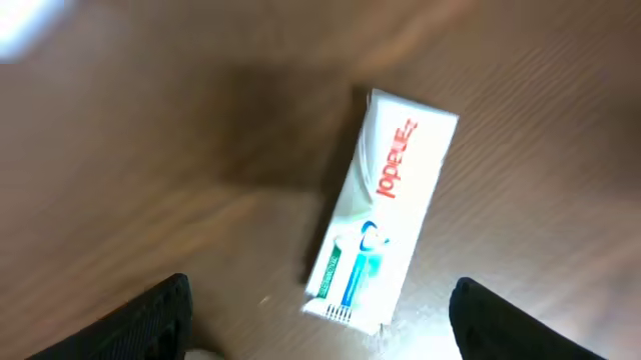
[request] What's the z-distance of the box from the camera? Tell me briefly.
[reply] Depth: 17.0 cm.
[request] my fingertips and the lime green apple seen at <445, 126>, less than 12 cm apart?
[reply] This photo doesn't show any lime green apple.
